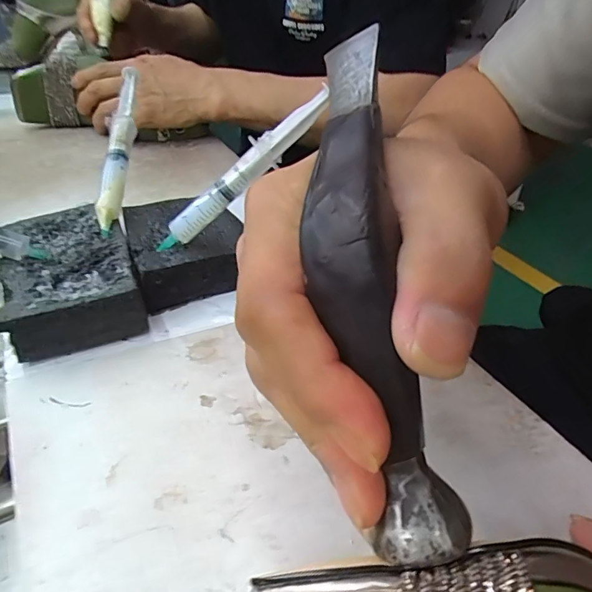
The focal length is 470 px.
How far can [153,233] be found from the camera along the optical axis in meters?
0.335

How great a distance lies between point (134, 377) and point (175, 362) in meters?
0.024

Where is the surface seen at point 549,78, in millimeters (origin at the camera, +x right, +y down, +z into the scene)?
(159, -136, 295)

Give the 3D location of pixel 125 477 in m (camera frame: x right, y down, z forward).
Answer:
(-0.080, 0.085, 0.222)

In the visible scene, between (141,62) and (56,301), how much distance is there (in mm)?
387

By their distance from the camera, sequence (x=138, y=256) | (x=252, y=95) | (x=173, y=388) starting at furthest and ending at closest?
(x=252, y=95), (x=138, y=256), (x=173, y=388)

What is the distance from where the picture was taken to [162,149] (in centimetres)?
55.7

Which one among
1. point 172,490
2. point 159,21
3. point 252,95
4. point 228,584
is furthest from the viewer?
point 159,21

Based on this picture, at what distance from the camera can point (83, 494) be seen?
215 mm

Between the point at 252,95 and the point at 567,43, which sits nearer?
the point at 567,43

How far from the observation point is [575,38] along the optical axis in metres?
0.274

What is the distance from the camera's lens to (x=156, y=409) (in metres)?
0.253

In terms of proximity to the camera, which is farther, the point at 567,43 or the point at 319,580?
the point at 567,43

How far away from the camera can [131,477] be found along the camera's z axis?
0.222 meters

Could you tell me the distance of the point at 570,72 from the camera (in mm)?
285

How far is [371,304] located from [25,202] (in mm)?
431

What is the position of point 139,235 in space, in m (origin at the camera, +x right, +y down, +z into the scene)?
(-0.110, -0.043, 0.332)

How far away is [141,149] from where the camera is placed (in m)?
0.541

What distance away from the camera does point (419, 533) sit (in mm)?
124

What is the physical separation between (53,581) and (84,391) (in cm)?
9.9

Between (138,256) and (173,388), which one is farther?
(138,256)

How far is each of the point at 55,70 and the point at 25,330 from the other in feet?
1.406

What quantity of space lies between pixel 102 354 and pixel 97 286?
4.2cm
